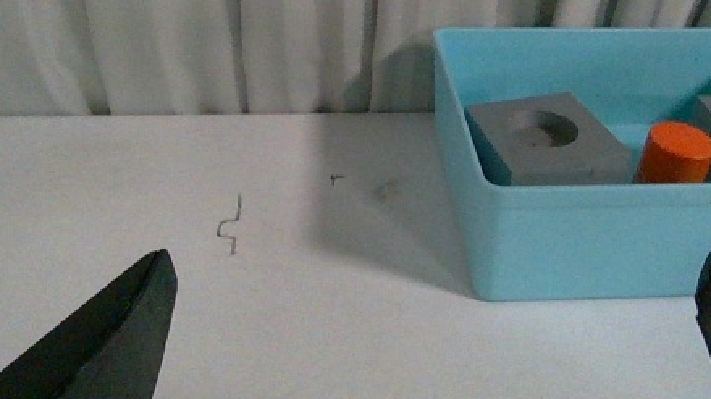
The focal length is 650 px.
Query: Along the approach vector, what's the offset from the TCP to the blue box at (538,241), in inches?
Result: about 9.0 in
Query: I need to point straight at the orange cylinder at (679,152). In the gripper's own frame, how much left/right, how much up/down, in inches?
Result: right by 8.0 in; down by 6.4 in
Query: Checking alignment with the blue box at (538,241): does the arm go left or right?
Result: right
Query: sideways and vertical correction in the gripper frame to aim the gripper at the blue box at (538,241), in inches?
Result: right by 3.9 in; down by 7.6 in
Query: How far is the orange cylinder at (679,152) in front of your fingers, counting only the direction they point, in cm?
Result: about 28.5 cm
